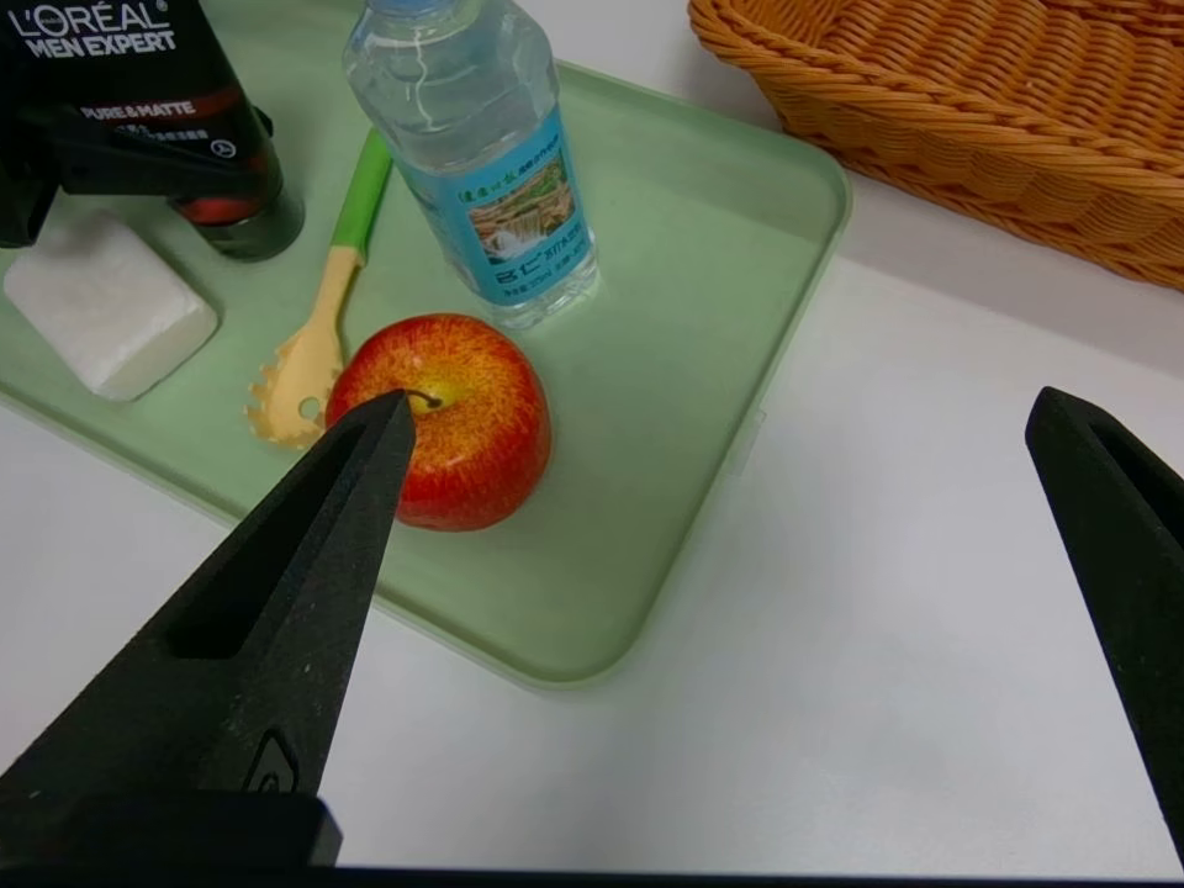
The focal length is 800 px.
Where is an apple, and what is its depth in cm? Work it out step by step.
Position in the image: (437, 355)
Edge pixels: (379, 331), (517, 508)
Apparent span = sqrt((517 - 379)^2 + (508 - 331)^2) = 224 px
Actual span ≈ 8.0 cm
Depth = focal length * actual span / apparent span = 800 * 8.0 / 224 = 28.6 cm
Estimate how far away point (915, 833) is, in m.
0.277
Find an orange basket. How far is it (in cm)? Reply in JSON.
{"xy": [1182, 137], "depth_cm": 35.6}
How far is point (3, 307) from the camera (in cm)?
38.4
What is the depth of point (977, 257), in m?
0.356
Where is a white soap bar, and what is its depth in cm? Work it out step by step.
Position in the image: (96, 291)
Edge pixels: (57, 353), (155, 256)
Apparent span = sqrt((155 - 57)^2 + (353 - 256)^2) = 138 px
Actual span ≈ 5.8 cm
Depth = focal length * actual span / apparent span = 800 * 5.8 / 138 = 33.6 cm
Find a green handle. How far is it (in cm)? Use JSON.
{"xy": [365, 189], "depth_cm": 37.8}
